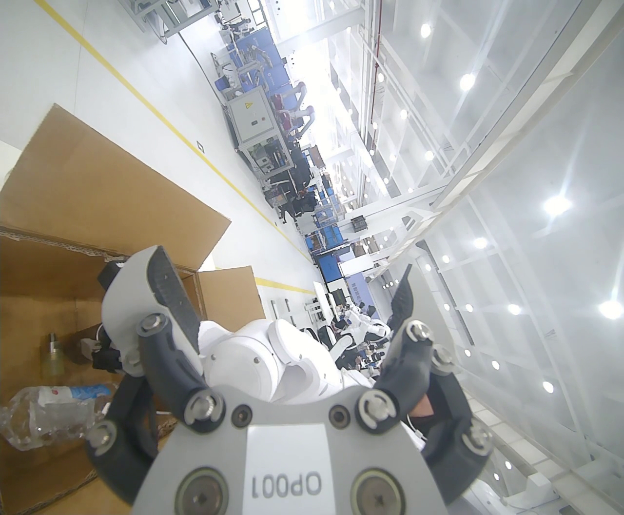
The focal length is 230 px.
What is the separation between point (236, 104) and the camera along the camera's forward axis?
428.9 cm

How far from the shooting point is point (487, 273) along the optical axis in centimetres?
634.4

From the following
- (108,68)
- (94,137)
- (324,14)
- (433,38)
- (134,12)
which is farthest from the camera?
(324,14)

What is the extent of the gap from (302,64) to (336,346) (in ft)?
24.970

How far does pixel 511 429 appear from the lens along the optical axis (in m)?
6.435

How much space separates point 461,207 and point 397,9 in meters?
5.178

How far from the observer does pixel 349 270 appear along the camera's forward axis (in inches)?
315.78

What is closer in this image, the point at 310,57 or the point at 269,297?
the point at 269,297

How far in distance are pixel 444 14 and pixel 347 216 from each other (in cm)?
509.6

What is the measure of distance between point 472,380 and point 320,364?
10.124m

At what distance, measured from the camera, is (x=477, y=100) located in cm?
443.5

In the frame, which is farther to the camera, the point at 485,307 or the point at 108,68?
the point at 485,307

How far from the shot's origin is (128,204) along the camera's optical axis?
26.8cm

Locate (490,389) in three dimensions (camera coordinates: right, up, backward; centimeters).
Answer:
(635.2, -445.6, -717.5)

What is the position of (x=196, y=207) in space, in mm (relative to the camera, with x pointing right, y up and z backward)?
(-155, 70, -358)

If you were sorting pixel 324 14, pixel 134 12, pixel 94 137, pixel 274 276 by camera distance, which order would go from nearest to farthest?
pixel 94 137 → pixel 134 12 → pixel 274 276 → pixel 324 14

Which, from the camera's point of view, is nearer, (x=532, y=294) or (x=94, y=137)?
(x=94, y=137)

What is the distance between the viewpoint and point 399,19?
5207 millimetres

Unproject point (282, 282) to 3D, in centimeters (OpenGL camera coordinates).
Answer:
(-23.8, -48.5, -400.3)

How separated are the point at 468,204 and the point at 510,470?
8.293 m

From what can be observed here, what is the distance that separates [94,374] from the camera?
353 millimetres

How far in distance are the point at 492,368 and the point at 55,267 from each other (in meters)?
10.239

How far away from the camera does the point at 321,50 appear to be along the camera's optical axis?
22.476 ft
